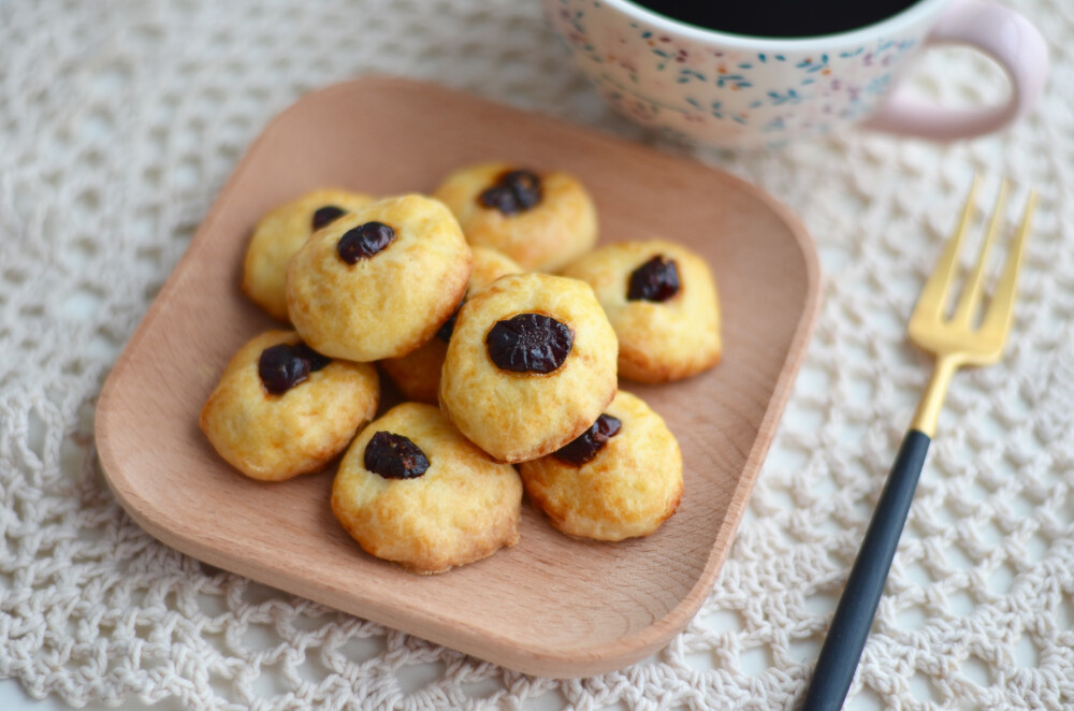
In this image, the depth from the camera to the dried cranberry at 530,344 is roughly 12.6 in.
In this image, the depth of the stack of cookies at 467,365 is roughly 12.8 in.
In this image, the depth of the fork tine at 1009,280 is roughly 15.2 in.
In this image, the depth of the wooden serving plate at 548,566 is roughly 13.1 in.
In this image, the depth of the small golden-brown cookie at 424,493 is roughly 12.8 in.
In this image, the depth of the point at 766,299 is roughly 14.9 in.
